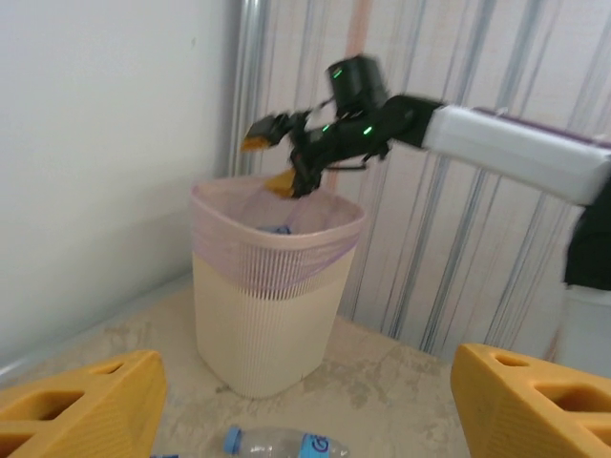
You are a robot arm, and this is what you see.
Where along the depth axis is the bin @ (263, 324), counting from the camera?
523 mm
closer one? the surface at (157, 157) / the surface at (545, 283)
the surface at (545, 283)
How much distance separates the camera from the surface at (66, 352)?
627 mm
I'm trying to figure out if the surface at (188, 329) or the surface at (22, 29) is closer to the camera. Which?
the surface at (22, 29)
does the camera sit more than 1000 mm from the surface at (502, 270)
no
